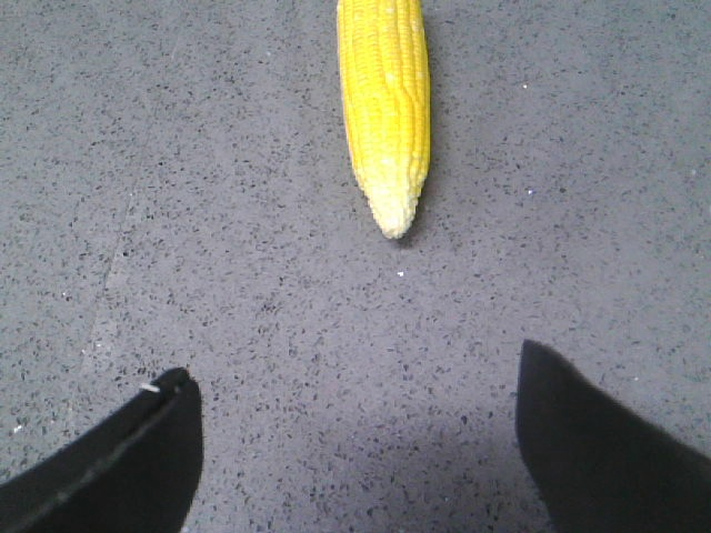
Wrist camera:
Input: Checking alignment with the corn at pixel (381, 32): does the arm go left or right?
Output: right
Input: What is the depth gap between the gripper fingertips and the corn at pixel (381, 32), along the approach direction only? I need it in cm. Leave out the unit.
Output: 22.5
